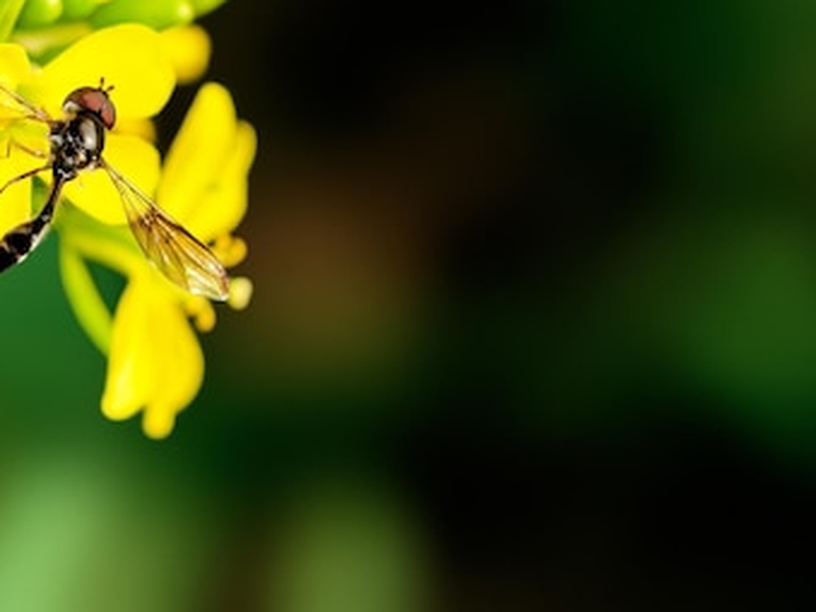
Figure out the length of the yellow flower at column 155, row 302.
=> ~1.4 centimetres.
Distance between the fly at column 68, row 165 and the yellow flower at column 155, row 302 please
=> ~0.8 centimetres.
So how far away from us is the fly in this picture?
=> ~11.7 centimetres.
